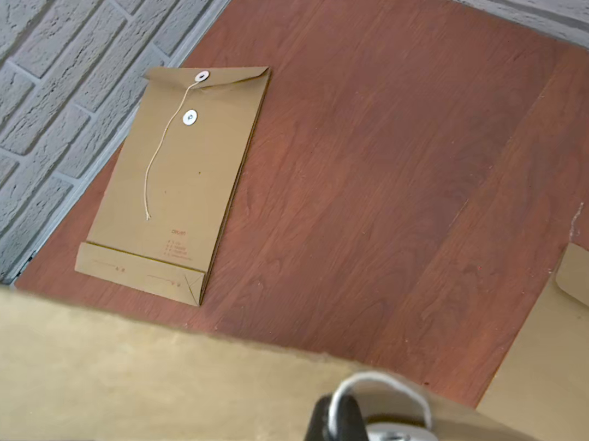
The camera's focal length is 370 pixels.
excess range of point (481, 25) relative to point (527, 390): 0.12 meters
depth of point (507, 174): 0.37 meters
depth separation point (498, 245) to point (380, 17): 0.14 meters
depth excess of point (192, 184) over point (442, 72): 0.11 meters
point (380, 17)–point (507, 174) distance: 0.28 meters
